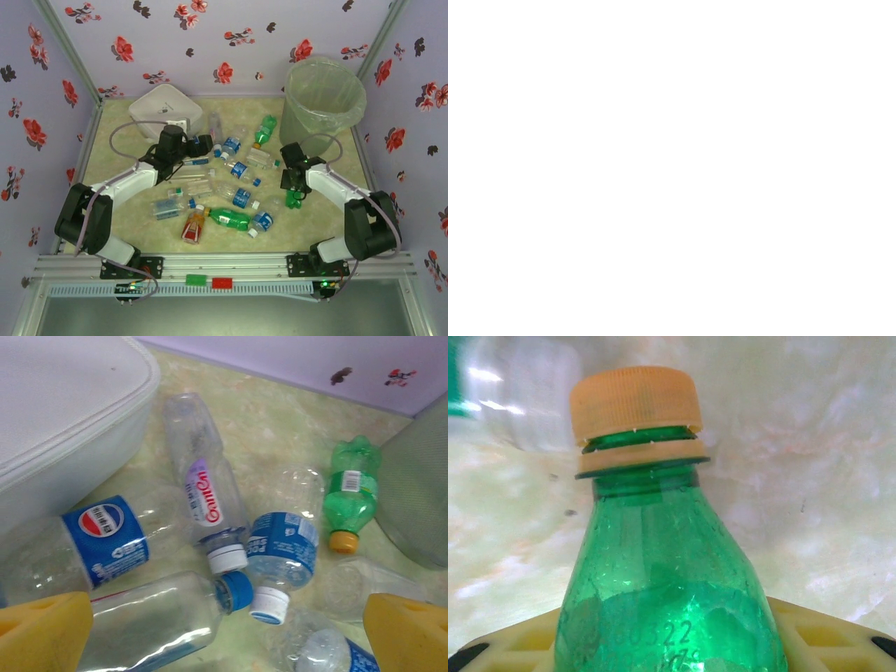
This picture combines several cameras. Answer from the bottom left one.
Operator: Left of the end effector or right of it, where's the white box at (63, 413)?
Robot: Left, judging by the image.
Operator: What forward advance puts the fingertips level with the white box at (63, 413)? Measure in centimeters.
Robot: The white box at (63, 413) is 10.1 cm ahead.
